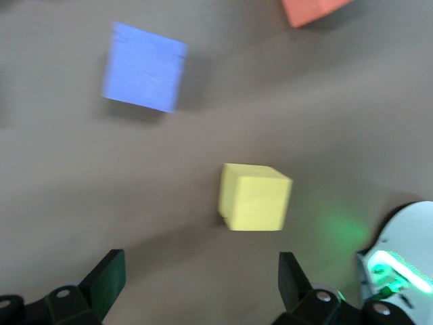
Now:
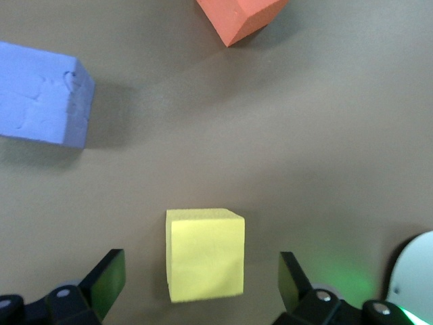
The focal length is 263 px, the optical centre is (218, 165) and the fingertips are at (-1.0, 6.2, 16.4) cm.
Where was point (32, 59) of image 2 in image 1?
[153, 43]
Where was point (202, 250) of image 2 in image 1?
[257, 199]
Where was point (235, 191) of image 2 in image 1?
[279, 153]
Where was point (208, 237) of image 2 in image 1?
[263, 190]
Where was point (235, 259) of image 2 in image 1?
[278, 207]
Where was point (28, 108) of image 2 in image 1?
[148, 83]
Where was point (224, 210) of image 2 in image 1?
[271, 169]
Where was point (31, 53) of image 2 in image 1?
[153, 38]
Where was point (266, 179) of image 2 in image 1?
[305, 146]
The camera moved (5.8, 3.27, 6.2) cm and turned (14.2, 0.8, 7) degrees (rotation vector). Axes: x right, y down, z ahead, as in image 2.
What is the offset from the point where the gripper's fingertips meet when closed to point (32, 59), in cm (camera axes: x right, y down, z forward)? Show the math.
Same point in image 1: (153, 43)
Lens distortion: small
With the camera's turn undone = (153, 43) rotated by (-14.2, -0.8, -7) degrees = (144, 123)
Parallax in x = 144 - 32 = 112 px
Pixels from centre = 144 - 218 = -74 px
Depth = (focal length · move right - pixels from centre · move ahead) / parallax = (263 · 5.8 - (-74) · 6.2) / 112 = (1525.4 - (-458.8)) / 112 = 1984.2 / 112 = 17.7 cm
Right of the camera ≈ -12.6 cm
Down from the camera ≈ -7.3 cm
Offset = (right, down, depth) - fingertips = (-12.6, -7.3, 17.7) - (-1.0, 6.2, 16.4) = (-11.6, -13.5, 1.3) cm
If I closed now, would that point be between the fingertips? no
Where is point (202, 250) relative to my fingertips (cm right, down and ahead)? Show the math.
Same point in image 1: (257, 199)
Lens distortion: small
With the camera's turn undone = (257, 199) rotated by (-14.2, -0.8, -7) degrees = (264, 263)
Parallax in x = 264 - 202 = 62 px
Pixels from centre = 264 - 218 = 46 px
Depth = (focal length · move right - pixels from centre · move ahead) / parallax = (263 · 5.8 - 46 · 6.2) / 62 = (1525.4 - 285.2) / 62 = 1240.2 / 62 = 20.0 cm
Right of the camera = (x - centre x) · depth / focal length = (202 - 218) · 20.0 / 263 = -1.2 cm
Down from the camera = (y - centre y) · depth / focal length = (250 - 165) · 20.0 / 263 = 6.5 cm
Offset = (right, down, depth) - fingertips = (-1.2, 6.5, 20.0) - (-1.0, 6.2, 16.4) = (-0.2, 0.3, 3.6) cm
If I closed now, would that point be between the fingertips? no
